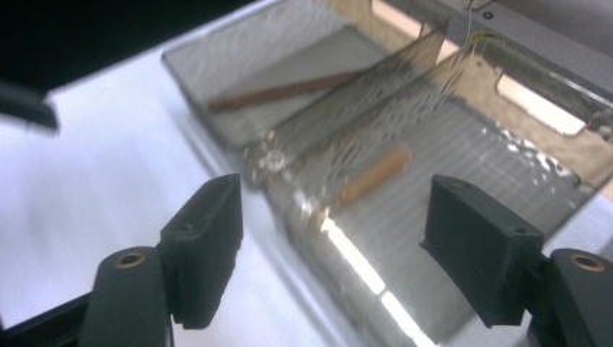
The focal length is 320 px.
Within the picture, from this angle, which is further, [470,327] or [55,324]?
[470,327]

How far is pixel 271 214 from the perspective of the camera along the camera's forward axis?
0.30 m

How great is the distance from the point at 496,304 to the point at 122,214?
0.33m

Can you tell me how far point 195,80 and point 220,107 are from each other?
4.0 cm

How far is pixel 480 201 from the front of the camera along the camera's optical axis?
3.19 inches

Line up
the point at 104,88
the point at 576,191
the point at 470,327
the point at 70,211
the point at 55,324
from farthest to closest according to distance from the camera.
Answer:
1. the point at 104,88
2. the point at 70,211
3. the point at 576,191
4. the point at 470,327
5. the point at 55,324

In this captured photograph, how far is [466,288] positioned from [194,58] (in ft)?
1.10

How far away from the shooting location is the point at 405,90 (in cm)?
27.9

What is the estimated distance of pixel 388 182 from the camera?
30.4cm

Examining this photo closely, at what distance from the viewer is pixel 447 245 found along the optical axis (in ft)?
0.29

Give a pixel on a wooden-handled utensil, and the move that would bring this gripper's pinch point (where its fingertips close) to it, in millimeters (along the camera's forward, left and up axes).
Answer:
[372,174], offset (187, -54, 6)

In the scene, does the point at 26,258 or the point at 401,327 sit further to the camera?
the point at 26,258

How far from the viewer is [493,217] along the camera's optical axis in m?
0.07

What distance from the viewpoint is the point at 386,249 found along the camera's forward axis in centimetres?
27.2

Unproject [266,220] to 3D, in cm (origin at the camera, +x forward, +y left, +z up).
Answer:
(29.6, 3.7, -4.4)

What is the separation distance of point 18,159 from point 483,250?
0.46 m

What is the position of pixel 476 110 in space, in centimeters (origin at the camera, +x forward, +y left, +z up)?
(34.7, -18.9, 7.0)

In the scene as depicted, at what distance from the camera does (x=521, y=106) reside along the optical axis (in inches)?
12.09
